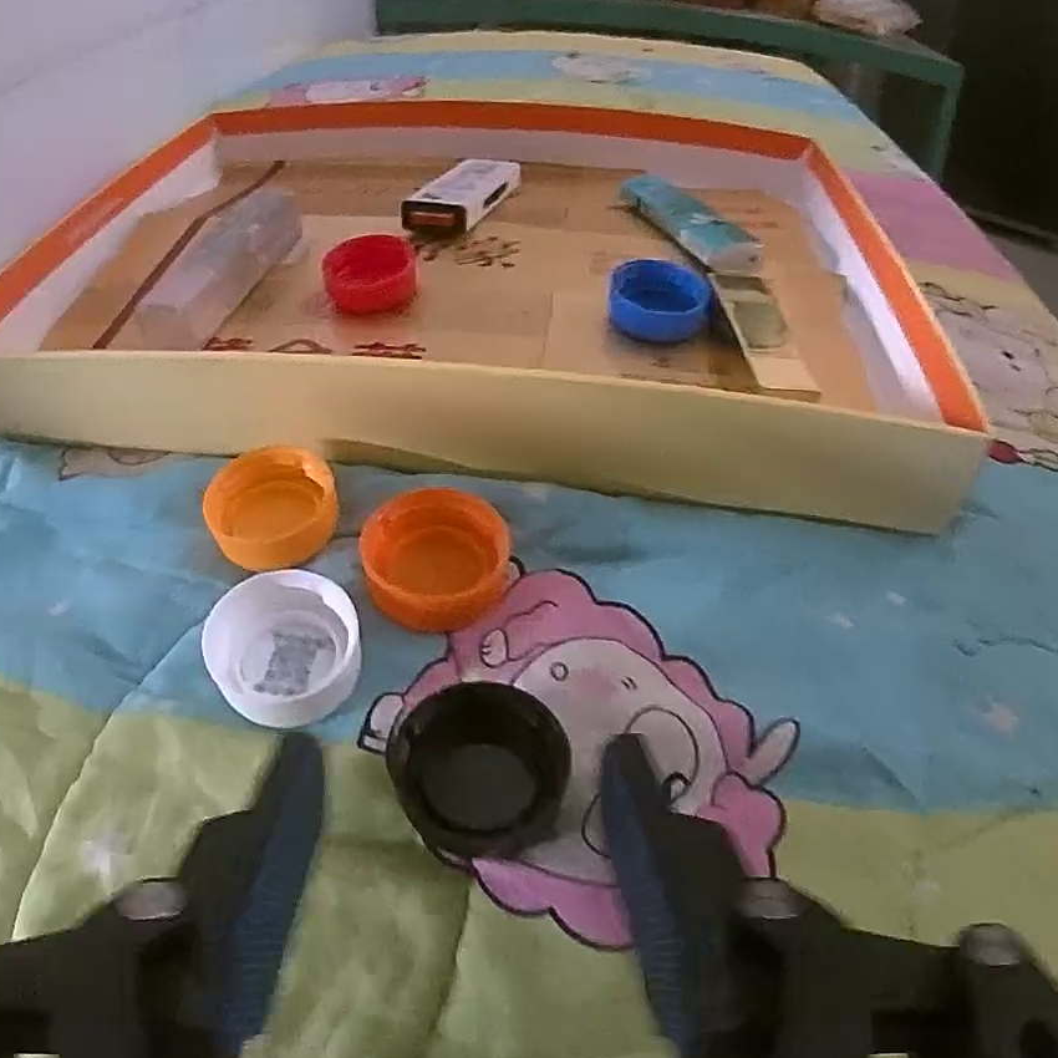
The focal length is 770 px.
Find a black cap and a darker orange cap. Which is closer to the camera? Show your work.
Black cap: at (483, 778), depth ≈ 12.5 cm
Darker orange cap: at (436, 557), depth ≈ 16.5 cm
Depths: 12.5 < 16.5
Answer: black cap
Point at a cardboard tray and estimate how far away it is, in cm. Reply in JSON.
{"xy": [458, 436], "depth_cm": 17.6}
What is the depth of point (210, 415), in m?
0.184
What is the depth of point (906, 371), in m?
0.195
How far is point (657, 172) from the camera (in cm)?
32.0
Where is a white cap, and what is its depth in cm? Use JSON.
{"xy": [284, 650], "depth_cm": 15.0}
